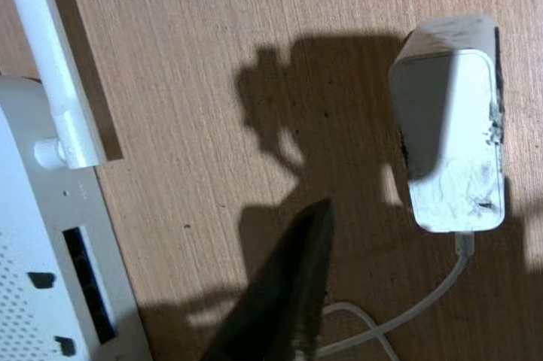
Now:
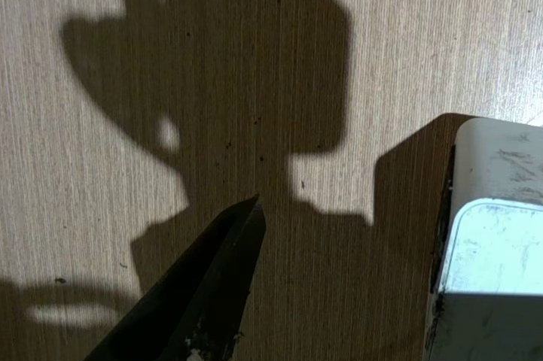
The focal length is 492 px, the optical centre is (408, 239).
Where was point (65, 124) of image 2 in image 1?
[166, 114]
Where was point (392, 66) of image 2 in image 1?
[365, 8]
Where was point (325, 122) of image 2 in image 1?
[328, 63]
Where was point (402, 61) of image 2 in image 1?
[370, 1]
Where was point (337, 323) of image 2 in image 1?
[375, 214]
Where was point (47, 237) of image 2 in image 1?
[173, 197]
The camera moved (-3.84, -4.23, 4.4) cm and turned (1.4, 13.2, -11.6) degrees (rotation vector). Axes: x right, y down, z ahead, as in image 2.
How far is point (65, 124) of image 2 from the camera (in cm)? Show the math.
Match in image 1: (166, 114)
Lens distortion: small
Corrected for the turn = (166, 114) rotated by (-1.4, -13.2, 11.6) degrees = (44, 44)
Disparity in y = 44 - 124 = -80 px
Pixels from centre = 44 - 239 = -195 px
Depth = (focal length * move down - pixels from centre * move ahead) / disparity = (492 * (-4.23) - (-195) * 4.4) / (-80) = (-2081.16 - (-858)) / (-80) = -1223.16 / (-80) = 15.3 cm
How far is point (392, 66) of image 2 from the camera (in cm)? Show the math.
Match in image 1: (365, 8)
Lens distortion: small
Corrected for the turn = (365, 8) rotated by (-1.4, -13.2, 11.6) degrees = (297, -1)
Disparity in x = 297 - 392 = -95 px
Pixels from centre = 297 - 408 = -111 px
Depth = (focal length * move right - pixels from centre * move ahead) / disparity = (492 * (-3.84) - (-111) * 4.4) / (-95) = (-1889.28 - (-488.4)) / (-95) = -1400.88 / (-95) = 14.7 cm
